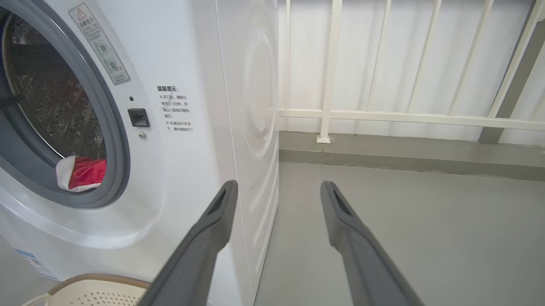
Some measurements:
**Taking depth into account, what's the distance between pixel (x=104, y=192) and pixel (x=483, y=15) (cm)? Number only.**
142.4

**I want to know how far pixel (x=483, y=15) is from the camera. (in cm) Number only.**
80.2

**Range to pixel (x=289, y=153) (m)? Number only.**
1.144

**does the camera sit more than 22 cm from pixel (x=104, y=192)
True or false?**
true

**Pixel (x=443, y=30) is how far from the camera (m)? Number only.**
0.939

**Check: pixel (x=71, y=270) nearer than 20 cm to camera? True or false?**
false

